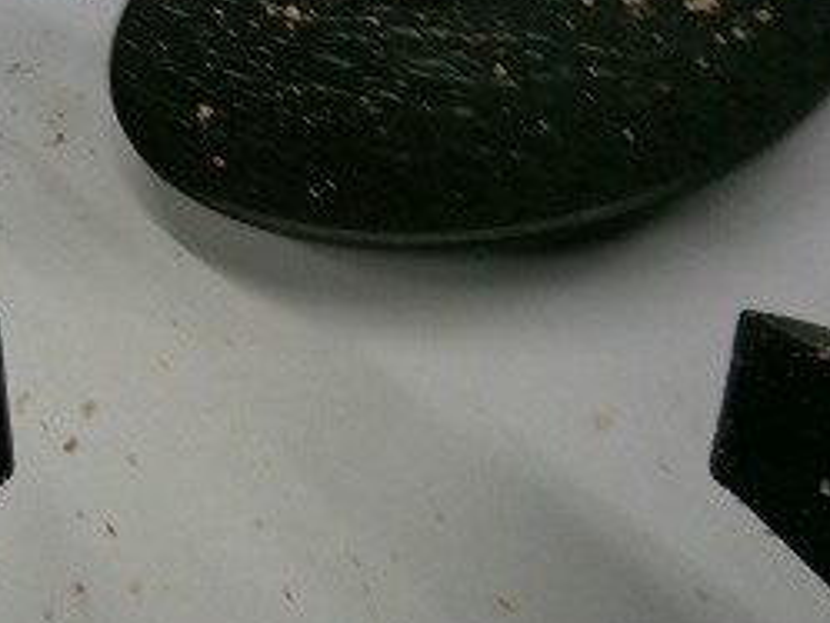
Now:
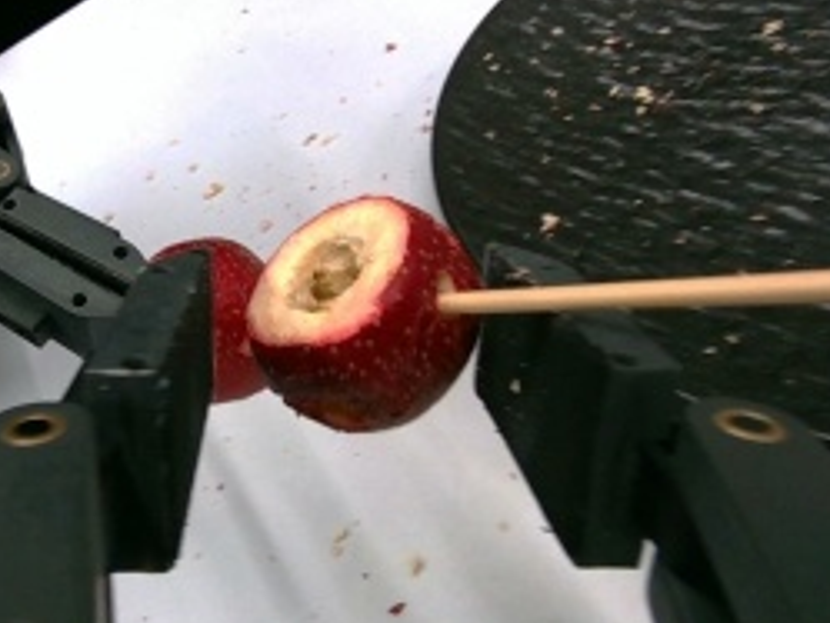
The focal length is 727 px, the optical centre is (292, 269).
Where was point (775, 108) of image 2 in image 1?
[386, 21]
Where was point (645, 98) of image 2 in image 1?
[294, 16]
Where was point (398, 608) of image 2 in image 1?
[71, 444]
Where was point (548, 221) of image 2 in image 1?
[205, 112]
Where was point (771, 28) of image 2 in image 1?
out of view
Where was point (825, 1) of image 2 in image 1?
out of view
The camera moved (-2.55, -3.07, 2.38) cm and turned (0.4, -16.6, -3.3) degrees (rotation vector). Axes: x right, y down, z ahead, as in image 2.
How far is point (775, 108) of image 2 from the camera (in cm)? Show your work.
Same point in image 1: (386, 21)
Lens distortion: small
Corrected for the turn = (386, 21) rotated by (-0.4, 16.6, 3.3) degrees = (630, 18)
Parallax in x = 630 − 775 = -145 px
Pixels from centre = 630 − 292 = 338 px
Depth = (focal length × move right − pixels from centre × move ahead) / parallax = (727 × (-2.55) − 338 × 2.38) / (-145) = (-1853.85 − 804.44) / (-145) = -2658.29 / (-145) = 18.3 cm
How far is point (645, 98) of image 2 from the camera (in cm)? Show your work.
Same point in image 1: (294, 16)
Lens distortion: small
Corrected for the turn = (294, 16) rotated by (-0.4, 16.6, 3.3) degrees = (526, 17)
Parallax in x = 526 − 645 = -119 px
Pixels from centre = 526 − 292 = 234 px
Depth = (focal length × move right − pixels from centre × move ahead) / parallax = (727 × (-2.55) − 234 × 2.38) / (-119) = (-1853.85 − 556.92) / (-119) = -2410.77 / (-119) = 20.3 cm
